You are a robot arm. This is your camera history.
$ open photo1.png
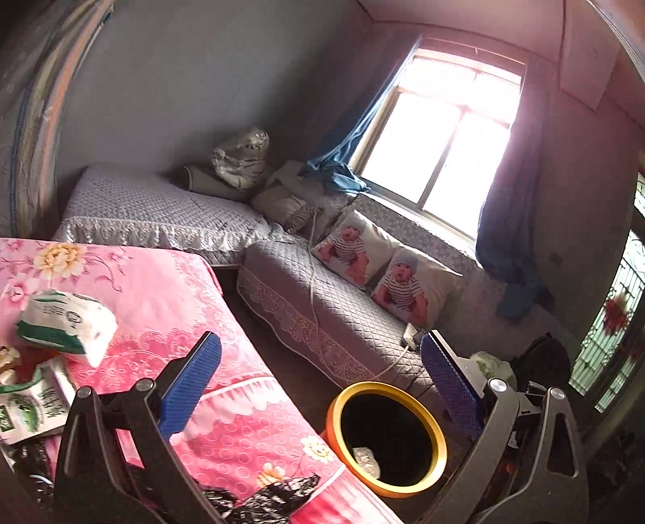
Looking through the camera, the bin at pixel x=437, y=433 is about 39.5 cm away.
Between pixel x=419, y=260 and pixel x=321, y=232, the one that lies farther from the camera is pixel x=321, y=232.
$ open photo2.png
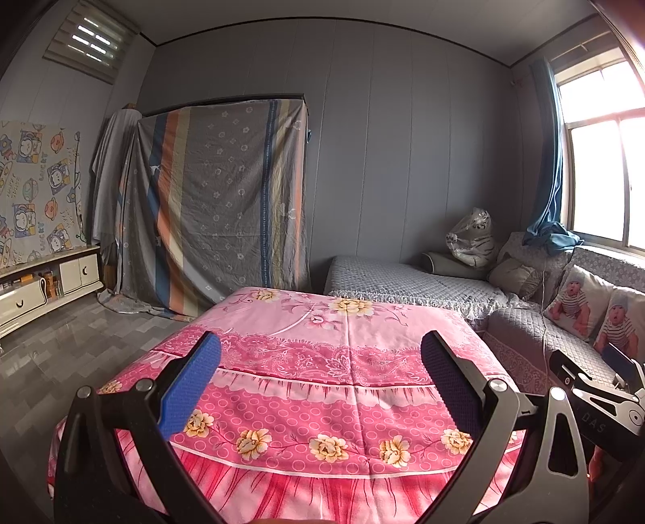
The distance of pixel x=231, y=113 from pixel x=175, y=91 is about 123.6 cm.
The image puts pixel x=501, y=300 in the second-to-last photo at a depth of 112.6 cm.
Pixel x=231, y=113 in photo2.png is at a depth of 143.3 cm.
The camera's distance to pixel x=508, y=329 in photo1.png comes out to 104.0 cm.
